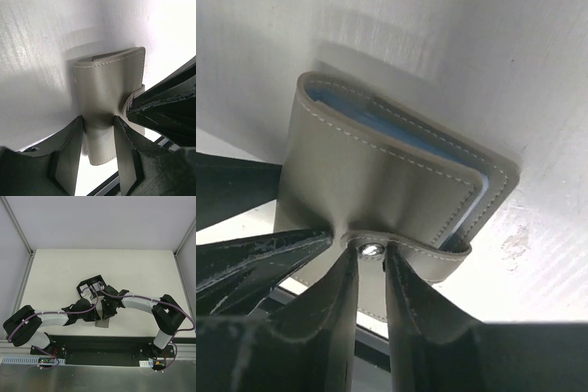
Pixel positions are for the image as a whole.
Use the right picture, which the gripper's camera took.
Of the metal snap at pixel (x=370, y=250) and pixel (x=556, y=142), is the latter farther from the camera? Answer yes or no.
no
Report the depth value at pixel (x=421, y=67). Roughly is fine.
0.12 m
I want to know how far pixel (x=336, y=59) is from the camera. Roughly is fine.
0.13 m
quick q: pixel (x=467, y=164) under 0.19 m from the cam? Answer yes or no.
yes
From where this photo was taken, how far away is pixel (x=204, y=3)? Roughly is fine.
0.13 m
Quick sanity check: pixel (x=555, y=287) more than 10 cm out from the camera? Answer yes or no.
yes
